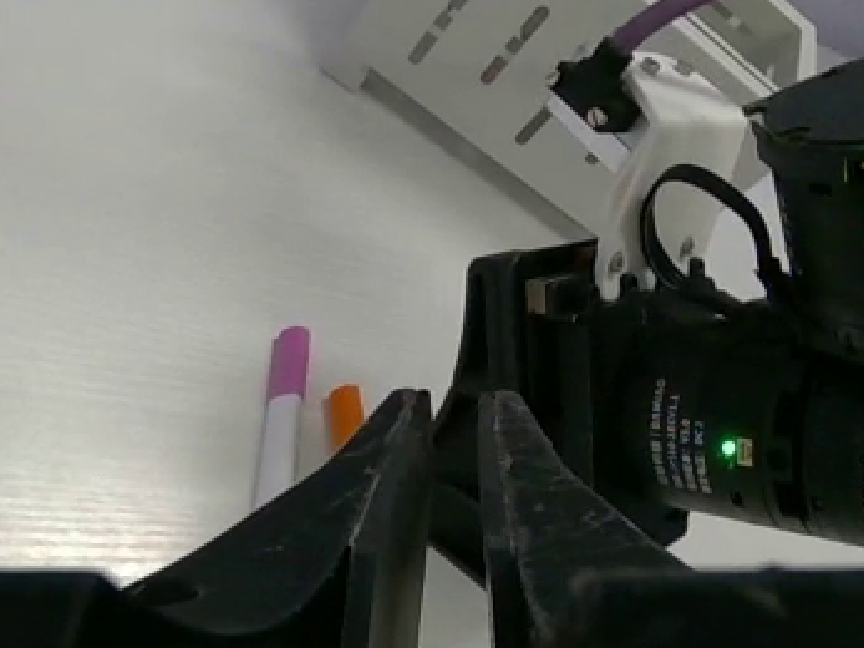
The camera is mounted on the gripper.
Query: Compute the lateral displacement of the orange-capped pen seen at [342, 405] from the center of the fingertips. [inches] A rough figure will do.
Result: left by 2 inches
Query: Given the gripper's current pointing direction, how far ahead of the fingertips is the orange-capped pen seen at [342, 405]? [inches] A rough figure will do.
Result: 5 inches
